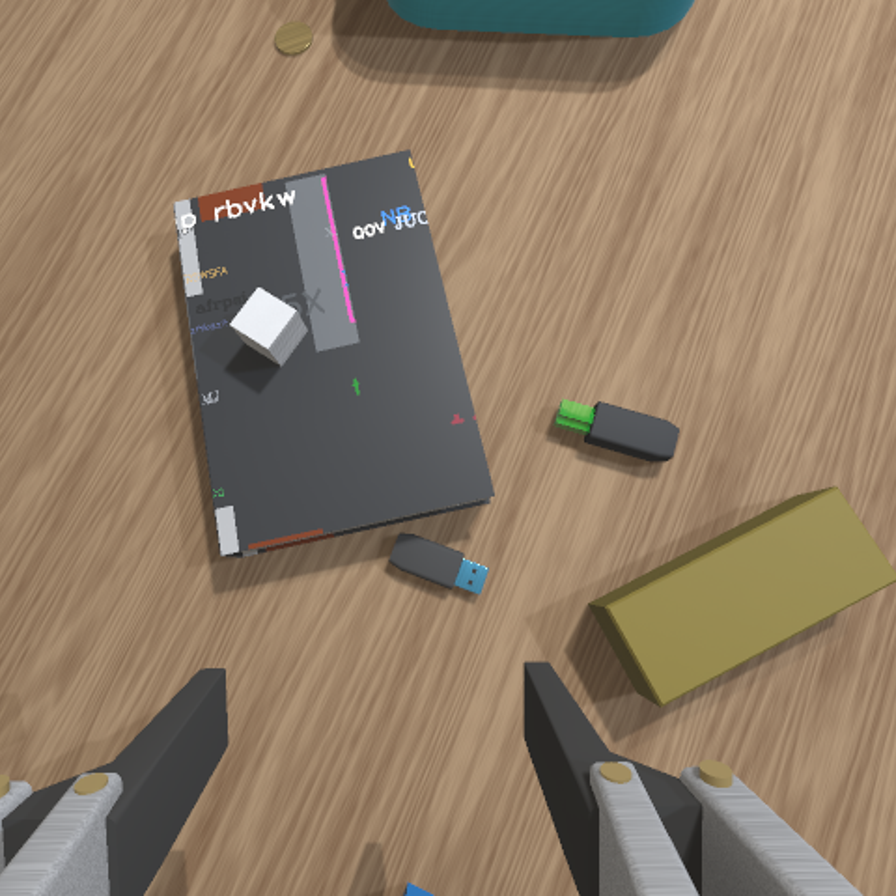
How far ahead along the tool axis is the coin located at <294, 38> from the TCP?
About 20.6 cm, forward only.

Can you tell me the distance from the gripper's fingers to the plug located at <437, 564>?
The fingertips are 11.8 cm from the plug located at <437, 564>.

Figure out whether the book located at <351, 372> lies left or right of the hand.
It's left for the book located at <351, 372>.

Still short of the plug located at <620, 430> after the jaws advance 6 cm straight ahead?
yes

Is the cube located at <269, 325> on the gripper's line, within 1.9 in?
no

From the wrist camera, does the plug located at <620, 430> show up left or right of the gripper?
Right!

